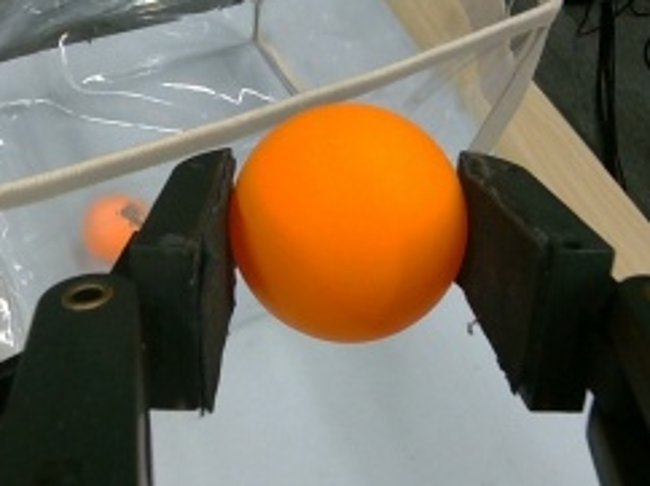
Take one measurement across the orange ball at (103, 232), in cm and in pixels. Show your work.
Actual span ≈ 3.9 cm
Edges: (89, 253), (129, 196)
Span in pixels = √((129 − 89)² + (253 − 196)²) = 70 px
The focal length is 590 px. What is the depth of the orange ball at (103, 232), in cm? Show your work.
Depth = focal length × actual span ÷ span in pixels = 590 × 3.9 ÷ 70 = 32.9 cm
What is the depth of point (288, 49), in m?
0.461
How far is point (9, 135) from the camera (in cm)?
38.3
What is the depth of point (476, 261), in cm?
8.8
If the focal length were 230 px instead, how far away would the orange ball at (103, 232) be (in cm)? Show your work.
Depth = focal length × actual span ÷ span in pixels = 230 × 3.9 ÷ 70 = 12.8 cm
